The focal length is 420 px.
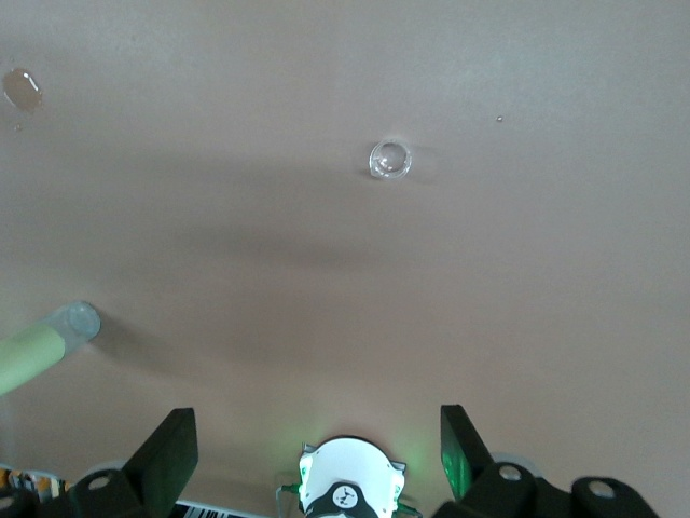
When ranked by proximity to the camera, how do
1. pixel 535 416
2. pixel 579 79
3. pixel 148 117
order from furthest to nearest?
pixel 535 416 → pixel 148 117 → pixel 579 79

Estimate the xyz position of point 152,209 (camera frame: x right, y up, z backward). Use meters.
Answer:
(-0.303, 0.079, -0.647)

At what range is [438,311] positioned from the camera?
0.631 metres

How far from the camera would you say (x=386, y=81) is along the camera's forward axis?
0.538m

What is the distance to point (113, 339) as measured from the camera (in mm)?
740

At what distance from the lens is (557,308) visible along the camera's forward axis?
602mm

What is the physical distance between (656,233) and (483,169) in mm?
244

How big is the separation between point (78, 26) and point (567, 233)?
732 millimetres

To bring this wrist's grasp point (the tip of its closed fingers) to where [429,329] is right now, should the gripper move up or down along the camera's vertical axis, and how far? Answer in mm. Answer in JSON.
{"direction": "down", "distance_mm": 46}

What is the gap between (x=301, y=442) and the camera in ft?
2.471

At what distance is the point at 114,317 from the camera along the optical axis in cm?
72.4

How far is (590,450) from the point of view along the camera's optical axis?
0.670 meters

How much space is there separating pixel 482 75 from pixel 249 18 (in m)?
0.307

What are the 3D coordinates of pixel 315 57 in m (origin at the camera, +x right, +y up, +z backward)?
(-0.042, 0.264, -0.541)

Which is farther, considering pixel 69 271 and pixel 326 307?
pixel 69 271

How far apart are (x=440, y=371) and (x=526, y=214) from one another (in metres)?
0.276

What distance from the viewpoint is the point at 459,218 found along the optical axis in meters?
0.581

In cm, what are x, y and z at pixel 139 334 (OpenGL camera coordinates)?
(-36.4, -12.8, -72.7)

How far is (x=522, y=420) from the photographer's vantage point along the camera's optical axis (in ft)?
2.200

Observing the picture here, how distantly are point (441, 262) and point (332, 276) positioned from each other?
0.536ft

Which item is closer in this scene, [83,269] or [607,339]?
[607,339]

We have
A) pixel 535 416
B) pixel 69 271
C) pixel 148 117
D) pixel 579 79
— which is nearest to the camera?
pixel 579 79

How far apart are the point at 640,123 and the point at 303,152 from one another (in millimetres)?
431

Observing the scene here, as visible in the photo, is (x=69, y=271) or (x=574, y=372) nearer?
(x=574, y=372)

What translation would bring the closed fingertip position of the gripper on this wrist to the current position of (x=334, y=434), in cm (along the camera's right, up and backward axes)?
(-1.2, -24.7, -57.2)

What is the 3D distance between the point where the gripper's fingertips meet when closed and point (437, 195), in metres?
0.458

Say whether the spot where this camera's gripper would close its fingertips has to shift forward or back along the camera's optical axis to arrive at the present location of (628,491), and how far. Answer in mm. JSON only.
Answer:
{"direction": "back", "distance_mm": 68}
